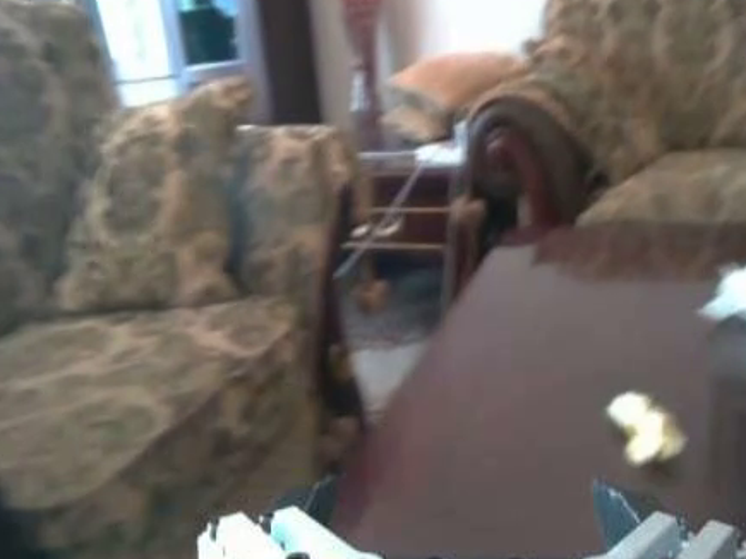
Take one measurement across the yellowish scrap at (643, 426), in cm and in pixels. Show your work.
Physical span ≈ 4.6 cm
Edge pixels: (623, 435), (671, 416)
Span in pixels = √((671 - 623)² + (435 - 416)²) = 52 px
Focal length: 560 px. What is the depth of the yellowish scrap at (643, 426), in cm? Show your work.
Depth = focal length · physical span / span in pixels = 560 · 4.6 / 52 = 49.5 cm
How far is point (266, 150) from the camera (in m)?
1.172
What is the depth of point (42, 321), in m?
1.127
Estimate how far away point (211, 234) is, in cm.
109.1
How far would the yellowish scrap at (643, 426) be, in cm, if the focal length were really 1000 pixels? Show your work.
Depth = focal length · physical span / span in pixels = 1000 · 4.6 / 52 = 88.5 cm
